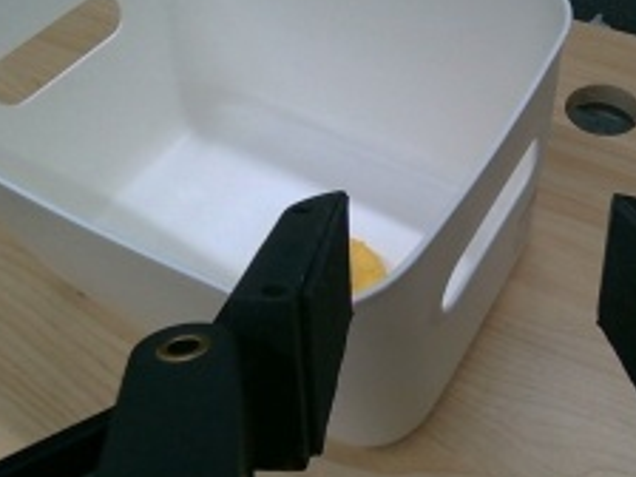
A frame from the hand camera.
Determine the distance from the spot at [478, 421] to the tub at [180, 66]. 28.0 cm
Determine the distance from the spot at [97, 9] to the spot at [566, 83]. 38.9 cm
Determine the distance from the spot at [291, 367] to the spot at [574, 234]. 29.4 cm
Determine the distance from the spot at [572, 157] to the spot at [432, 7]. 14.2 cm
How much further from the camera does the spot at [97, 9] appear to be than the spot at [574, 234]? 21.7 cm
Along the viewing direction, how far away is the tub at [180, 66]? 40.7 cm
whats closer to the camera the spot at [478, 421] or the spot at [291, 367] the spot at [291, 367]
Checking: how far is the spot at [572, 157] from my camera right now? 36.2 cm
